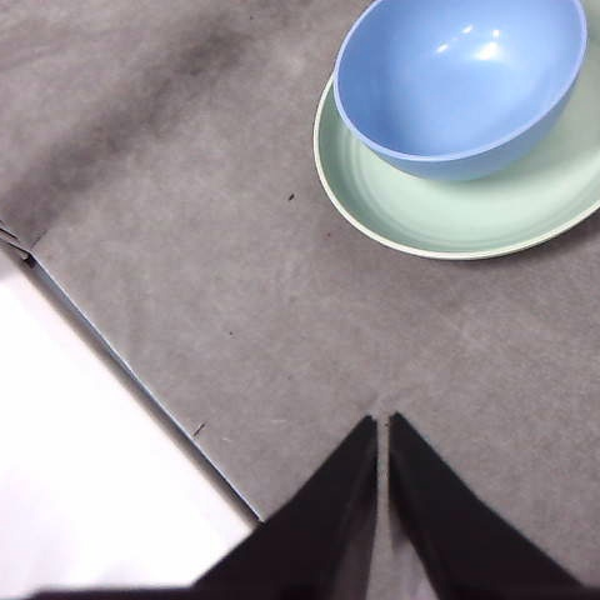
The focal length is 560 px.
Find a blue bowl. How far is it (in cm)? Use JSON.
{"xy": [451, 86], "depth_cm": 35.5}
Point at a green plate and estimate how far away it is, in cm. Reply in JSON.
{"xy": [496, 215], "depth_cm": 32.1}
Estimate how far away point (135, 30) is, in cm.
49.3
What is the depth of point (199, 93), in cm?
44.1
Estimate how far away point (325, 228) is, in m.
0.36
